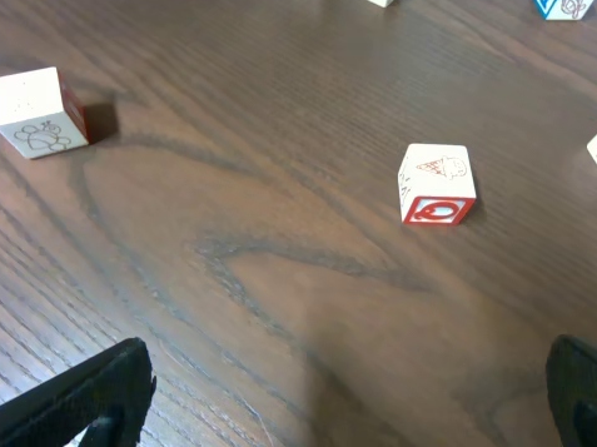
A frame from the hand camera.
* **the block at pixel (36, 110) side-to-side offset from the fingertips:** 15 cm to the left
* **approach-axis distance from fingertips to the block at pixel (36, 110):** 12 cm
